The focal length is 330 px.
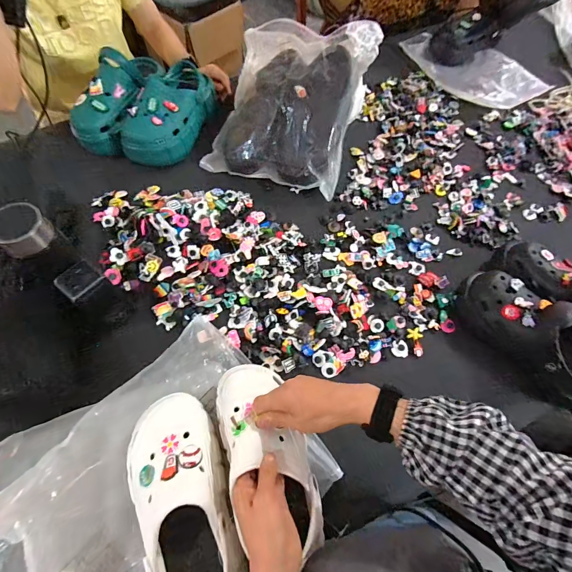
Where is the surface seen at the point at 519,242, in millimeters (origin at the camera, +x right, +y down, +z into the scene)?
(416, -77, 597)

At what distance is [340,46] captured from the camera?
2.091 feet

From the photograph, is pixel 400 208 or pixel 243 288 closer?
pixel 243 288

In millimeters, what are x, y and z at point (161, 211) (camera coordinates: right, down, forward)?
(-232, -140, 625)

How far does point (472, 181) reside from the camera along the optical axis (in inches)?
29.04

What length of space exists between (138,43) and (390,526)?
1.304 m

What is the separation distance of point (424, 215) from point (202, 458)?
0.605m

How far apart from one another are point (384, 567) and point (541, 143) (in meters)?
0.935

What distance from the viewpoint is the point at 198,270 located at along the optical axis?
60.1 centimetres

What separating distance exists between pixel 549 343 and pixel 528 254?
0.565ft

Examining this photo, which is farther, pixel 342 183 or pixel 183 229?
pixel 342 183

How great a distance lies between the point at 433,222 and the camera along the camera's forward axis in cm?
69.1

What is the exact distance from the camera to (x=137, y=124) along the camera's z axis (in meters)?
0.658

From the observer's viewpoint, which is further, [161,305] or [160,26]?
[160,26]

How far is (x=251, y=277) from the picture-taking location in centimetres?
59.4

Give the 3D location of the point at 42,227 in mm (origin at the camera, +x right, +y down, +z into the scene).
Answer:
(-307, -73, 422)

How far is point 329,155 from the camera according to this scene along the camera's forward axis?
649mm

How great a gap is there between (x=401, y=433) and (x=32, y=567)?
1.440 feet

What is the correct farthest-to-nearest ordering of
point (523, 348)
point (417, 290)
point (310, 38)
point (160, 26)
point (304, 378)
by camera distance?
point (160, 26) > point (310, 38) > point (417, 290) > point (523, 348) > point (304, 378)

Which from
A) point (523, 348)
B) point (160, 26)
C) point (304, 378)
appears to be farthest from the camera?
point (160, 26)

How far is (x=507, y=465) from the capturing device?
300 millimetres

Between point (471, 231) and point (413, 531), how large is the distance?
1.774 feet

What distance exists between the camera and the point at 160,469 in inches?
15.67
